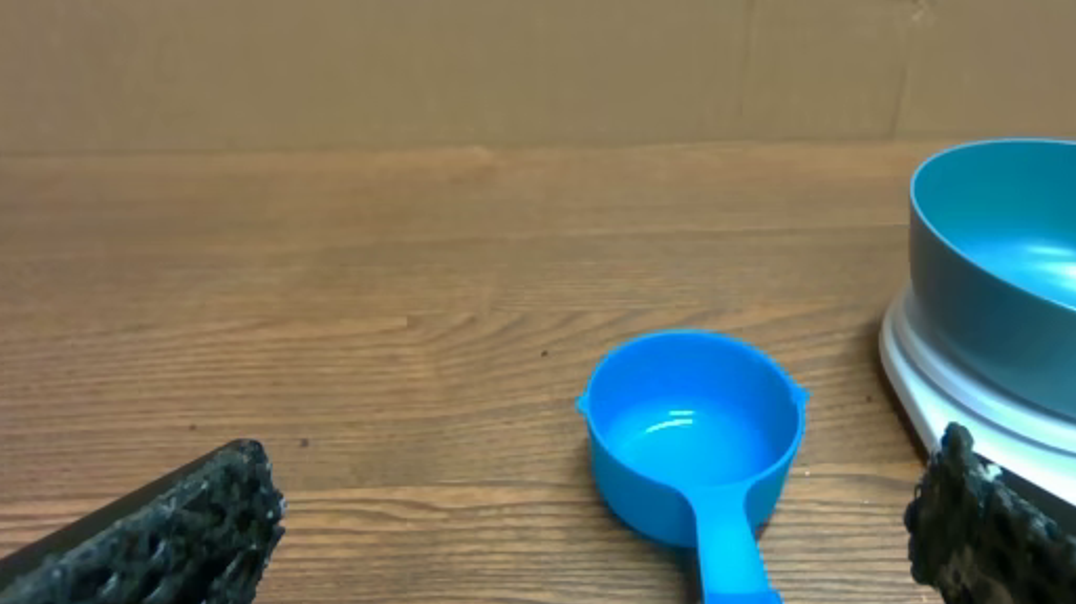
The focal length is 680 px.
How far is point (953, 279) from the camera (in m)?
0.277
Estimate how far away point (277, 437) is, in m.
0.318
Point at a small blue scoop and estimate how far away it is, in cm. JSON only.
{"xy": [689, 403], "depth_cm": 31.4}
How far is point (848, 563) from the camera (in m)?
0.263
